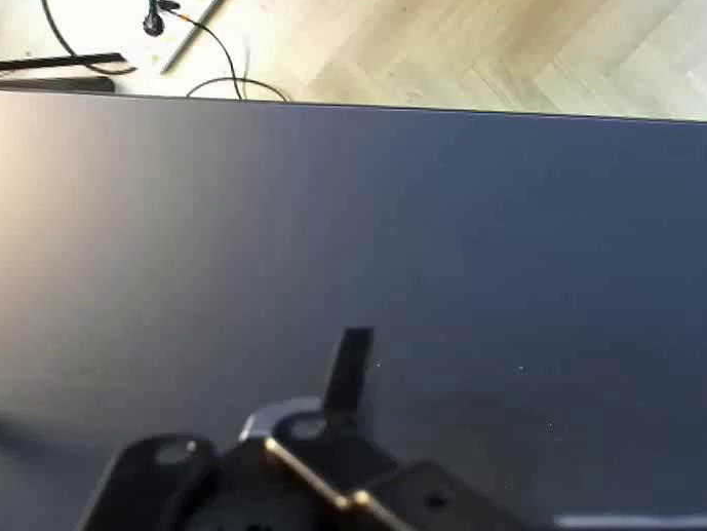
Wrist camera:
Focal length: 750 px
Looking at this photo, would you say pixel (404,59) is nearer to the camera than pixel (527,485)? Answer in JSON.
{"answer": false}
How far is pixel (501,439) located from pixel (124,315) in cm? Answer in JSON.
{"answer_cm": 33.7}
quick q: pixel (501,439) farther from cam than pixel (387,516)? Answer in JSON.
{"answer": true}
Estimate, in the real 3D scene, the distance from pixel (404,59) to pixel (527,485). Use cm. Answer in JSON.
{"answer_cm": 94.4}
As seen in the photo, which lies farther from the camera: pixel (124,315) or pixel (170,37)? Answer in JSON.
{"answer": "pixel (170,37)"}
